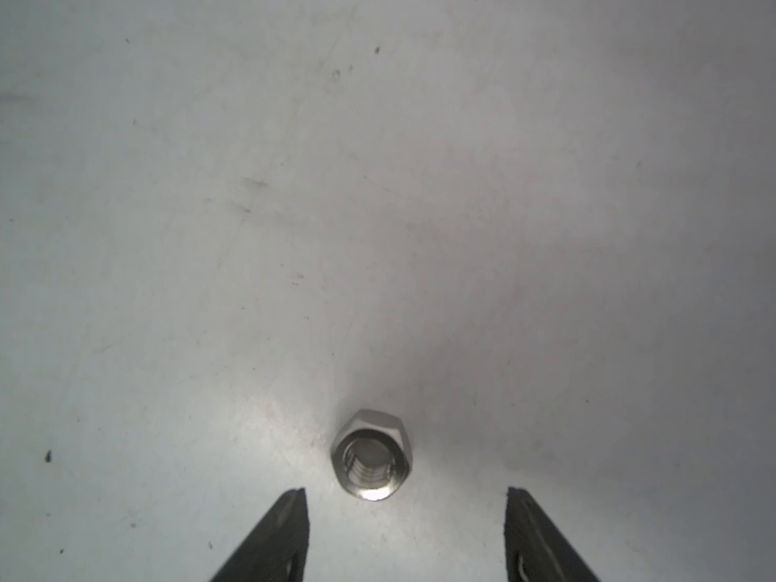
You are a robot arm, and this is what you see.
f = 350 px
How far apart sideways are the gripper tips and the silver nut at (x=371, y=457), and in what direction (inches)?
Looks like 0.5 inches to the left.
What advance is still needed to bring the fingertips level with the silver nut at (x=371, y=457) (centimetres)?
Still 1.3 centimetres.
